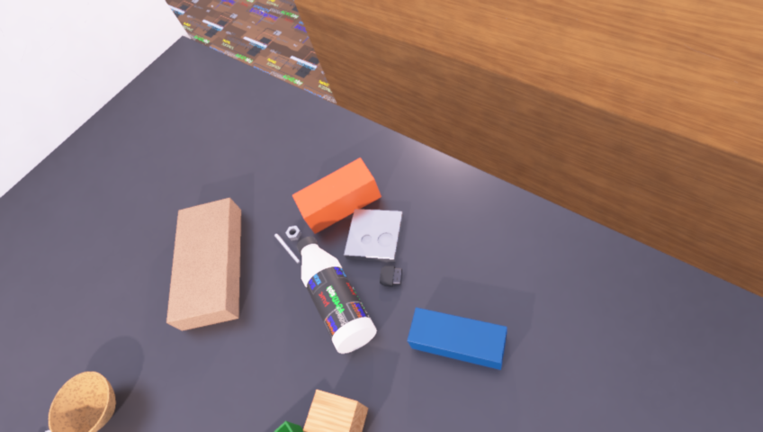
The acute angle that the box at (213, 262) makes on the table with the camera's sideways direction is 82°.
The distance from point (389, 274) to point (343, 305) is 8.7 cm.
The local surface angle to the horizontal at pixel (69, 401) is 62°.
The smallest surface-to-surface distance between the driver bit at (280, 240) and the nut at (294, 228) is 1.0 cm.
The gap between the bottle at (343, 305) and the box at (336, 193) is 2.5 cm.
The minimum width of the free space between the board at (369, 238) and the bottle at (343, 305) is 1.5 cm.
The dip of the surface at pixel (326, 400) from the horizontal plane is 0°.
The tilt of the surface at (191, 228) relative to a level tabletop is 0°.
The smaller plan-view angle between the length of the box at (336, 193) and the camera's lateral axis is 27°.
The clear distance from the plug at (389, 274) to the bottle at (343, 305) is 3.8 cm.
